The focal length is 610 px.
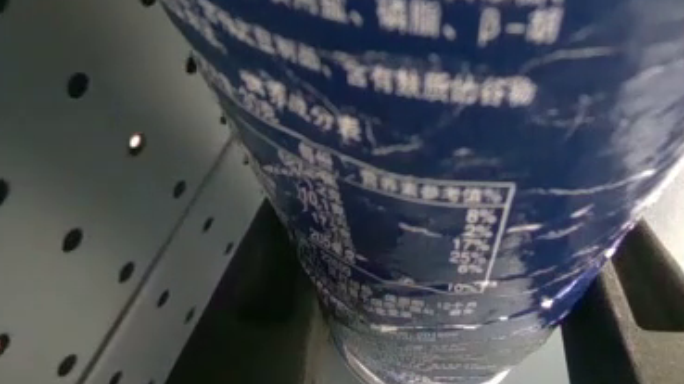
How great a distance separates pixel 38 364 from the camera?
0.14 m

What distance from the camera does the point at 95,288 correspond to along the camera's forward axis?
0.14 m

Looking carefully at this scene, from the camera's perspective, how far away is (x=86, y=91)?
0.384 feet

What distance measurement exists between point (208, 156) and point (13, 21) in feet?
0.24

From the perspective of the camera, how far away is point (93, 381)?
159mm

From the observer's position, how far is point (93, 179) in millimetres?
129

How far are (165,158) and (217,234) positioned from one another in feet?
0.15

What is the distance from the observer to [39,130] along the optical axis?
111 mm

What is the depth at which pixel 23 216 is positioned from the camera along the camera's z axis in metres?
0.12

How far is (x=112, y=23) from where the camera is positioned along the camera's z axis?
0.12 meters

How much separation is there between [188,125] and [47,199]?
0.137ft

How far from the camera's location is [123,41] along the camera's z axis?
12.1 centimetres

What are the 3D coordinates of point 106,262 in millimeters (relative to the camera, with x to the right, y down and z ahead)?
(-54, 16, 145)

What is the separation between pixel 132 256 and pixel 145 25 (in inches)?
2.30

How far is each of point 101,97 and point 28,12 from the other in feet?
0.08

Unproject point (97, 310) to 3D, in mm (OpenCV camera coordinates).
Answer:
(-57, 28, 148)

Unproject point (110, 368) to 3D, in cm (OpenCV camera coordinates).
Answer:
(-6.0, 4.6, 16.3)

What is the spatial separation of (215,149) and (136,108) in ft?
0.13
